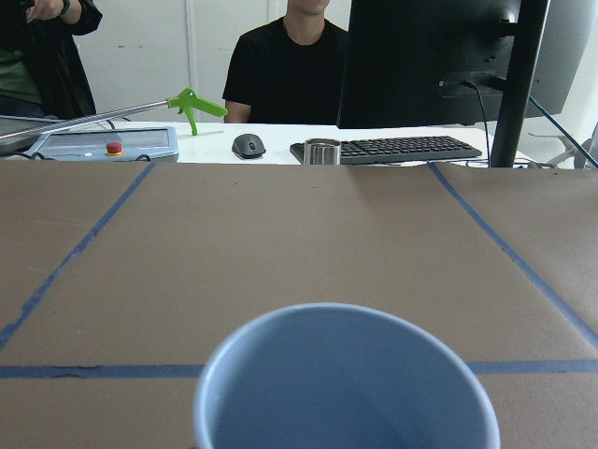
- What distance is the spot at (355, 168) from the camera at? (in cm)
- 61.8 centimeters.
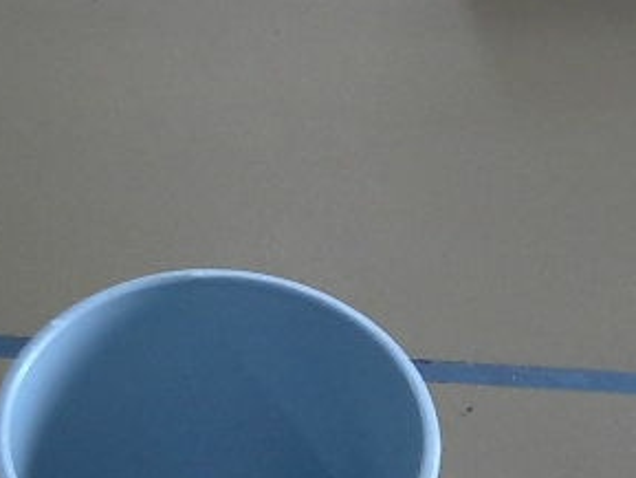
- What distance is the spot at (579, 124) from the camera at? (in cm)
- 48.5 centimeters.
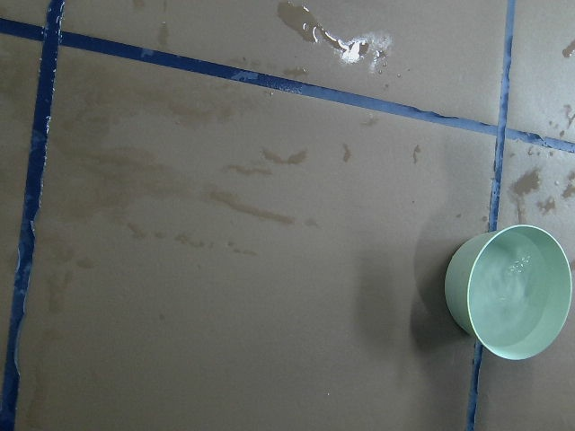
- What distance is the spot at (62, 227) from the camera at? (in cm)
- 29.3 centimeters.
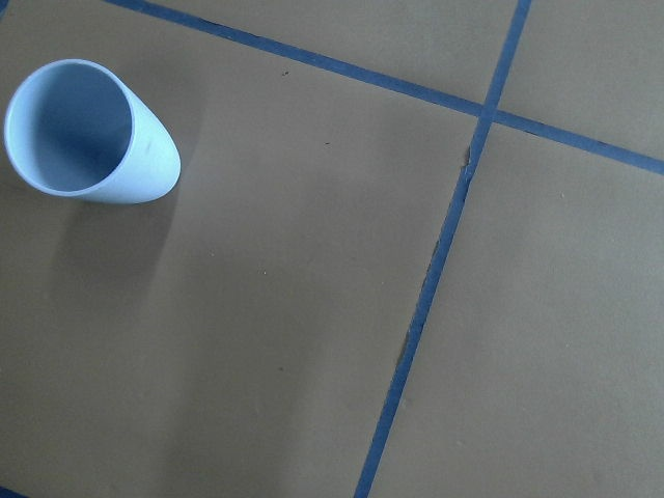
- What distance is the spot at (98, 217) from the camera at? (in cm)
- 37.6 centimeters.
